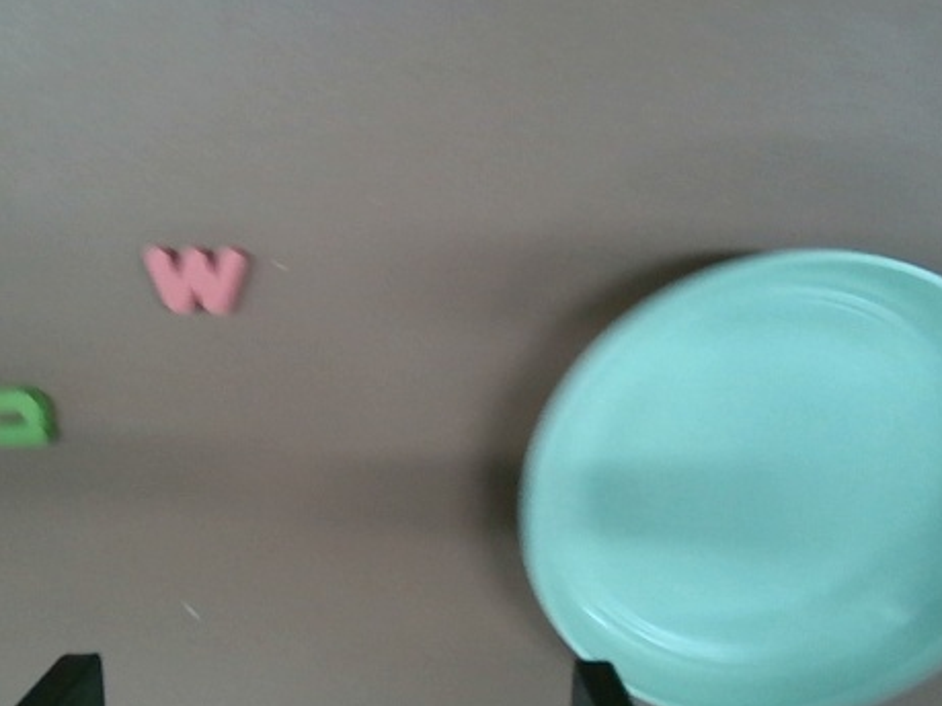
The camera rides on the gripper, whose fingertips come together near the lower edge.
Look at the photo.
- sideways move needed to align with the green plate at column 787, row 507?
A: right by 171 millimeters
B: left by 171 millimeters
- A
